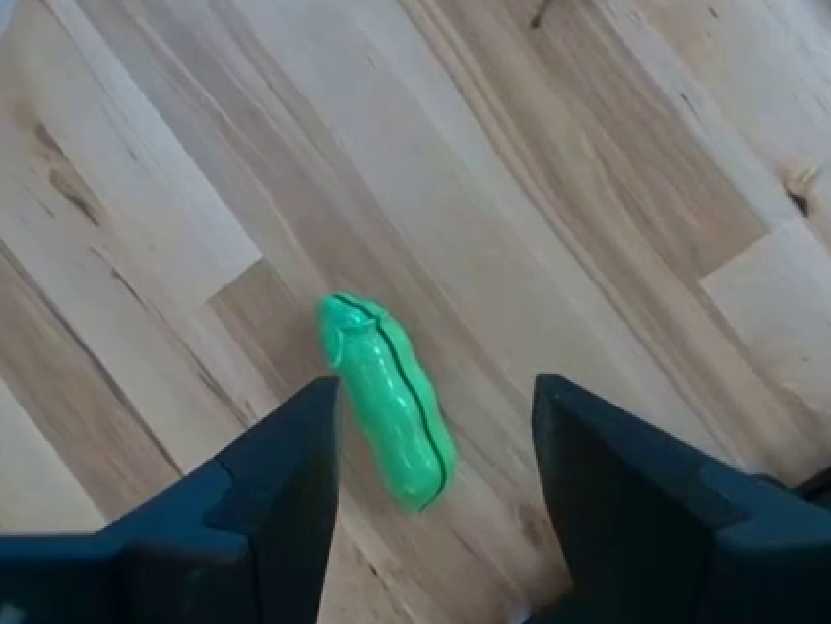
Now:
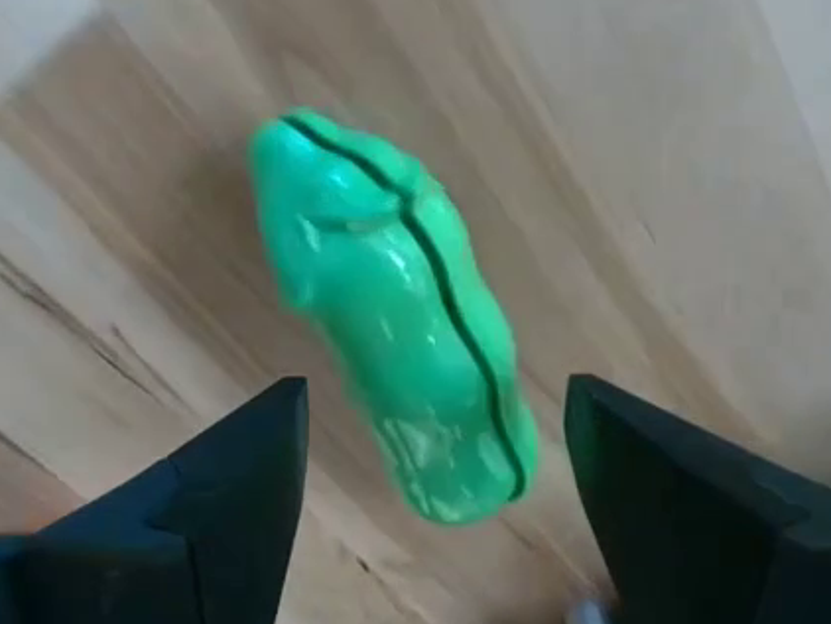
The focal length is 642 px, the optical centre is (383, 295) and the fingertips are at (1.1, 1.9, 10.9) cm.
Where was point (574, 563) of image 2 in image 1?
[504, 570]
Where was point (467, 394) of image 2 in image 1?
[411, 416]
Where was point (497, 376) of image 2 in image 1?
[424, 405]
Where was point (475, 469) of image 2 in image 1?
[418, 463]
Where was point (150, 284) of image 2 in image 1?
[270, 382]
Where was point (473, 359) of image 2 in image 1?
[413, 397]
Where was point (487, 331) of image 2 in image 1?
[419, 383]
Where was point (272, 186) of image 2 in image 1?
[326, 321]
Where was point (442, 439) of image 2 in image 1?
[401, 445]
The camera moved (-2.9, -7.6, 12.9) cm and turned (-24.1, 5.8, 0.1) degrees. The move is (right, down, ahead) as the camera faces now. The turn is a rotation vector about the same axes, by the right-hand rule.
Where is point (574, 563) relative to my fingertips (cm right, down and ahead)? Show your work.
Match in image 1: (504, 570)
Lens distortion: small
With the camera's turn undone = (504, 570) rotated by (24.1, -5.8, -0.1) degrees = (430, 283)
Parallax in y = 283 - 563 = -280 px
Pixels from centre = 283 - 295 = -12 px
Depth = (focal length × move down - pixels from centre × move ahead) / parallax = (642 × (-7.6) - (-12) × 12.9) / (-280) = (-4879.2 - (-154.8)) / (-280) = -4724.4 / (-280) = 16.9 cm
Right of the camera = (x - centre x) × depth / focal length = (574 - 383) × 16.9 / 642 = 5.0 cm
Down from the camera = (y - centre y) × depth / focal length = (563 - 295) × 16.9 / 642 = 7.1 cm
Offset = (right, down, depth) - fingertips = (5.0, 7.1, 16.9) - (1.1, 1.9, 10.9) = (3.9, 5.2, 6.0) cm
Between the fingers? no
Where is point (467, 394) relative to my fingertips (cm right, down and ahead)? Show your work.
Match in image 1: (411, 416)
Lens distortion: small
With the camera's turn undone = (411, 416) rotated by (24.1, -5.8, -0.1) degrees = (345, 141)
Parallax in y = 141 - 394 = -253 px
Pixels from centre = 141 - 295 = -154 px
Depth = (focal length × move down - pixels from centre × move ahead) / parallax = (642 × (-7.6) - (-154) × 12.9) / (-253) = (-4879.2 - (-1986.6)) / (-253) = -2892.6 / (-253) = 11.4 cm
Right of the camera = (x - centre x) × depth / focal length = (467 - 383) × 11.4 / 642 = 1.5 cm
Down from the camera = (y - centre y) × depth / focal length = (394 - 295) × 11.4 / 642 = 1.8 cm
Offset = (right, down, depth) - fingertips = (1.5, 1.8, 11.4) - (1.1, 1.9, 10.9) = (0.4, -0.1, 0.5) cm
Between the fingers? yes
